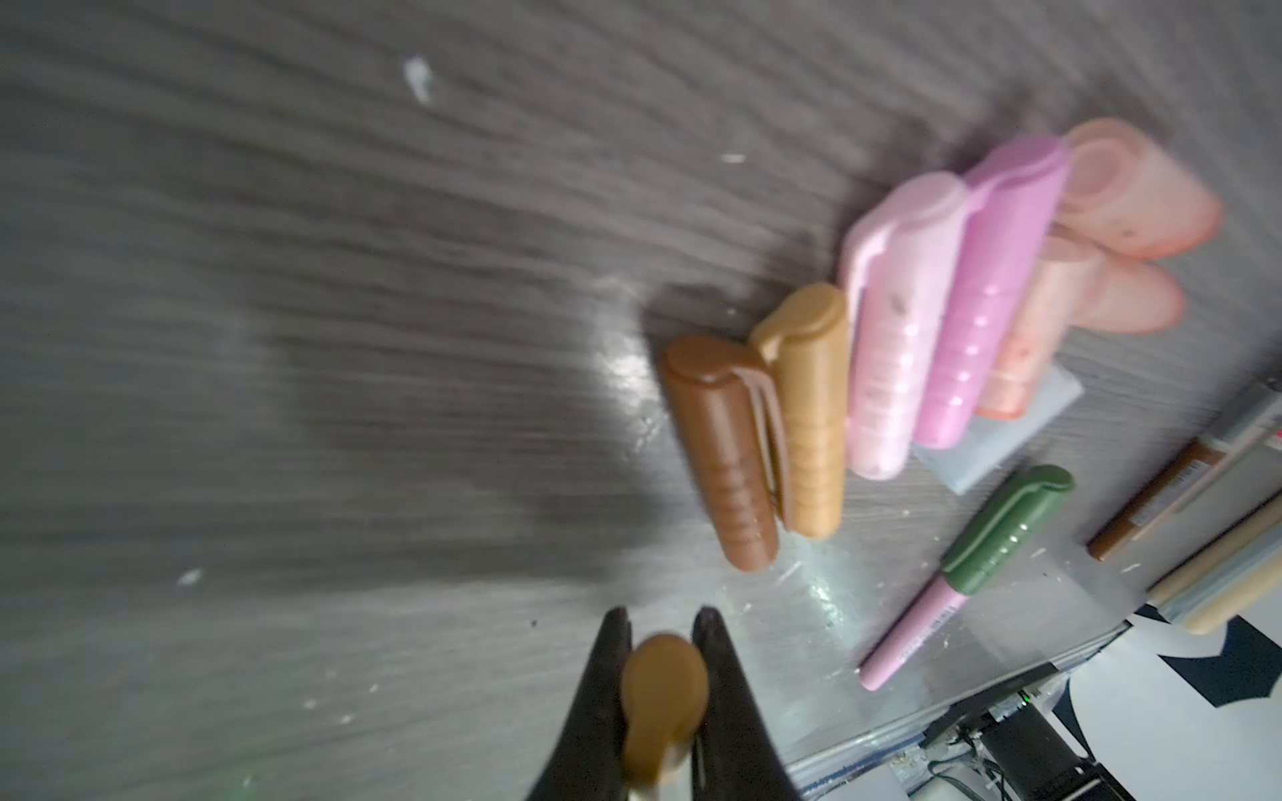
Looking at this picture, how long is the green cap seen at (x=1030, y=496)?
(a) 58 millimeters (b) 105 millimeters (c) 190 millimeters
a
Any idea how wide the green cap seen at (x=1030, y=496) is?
18 millimeters
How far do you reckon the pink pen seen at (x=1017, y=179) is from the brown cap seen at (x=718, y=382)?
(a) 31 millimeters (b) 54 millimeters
b
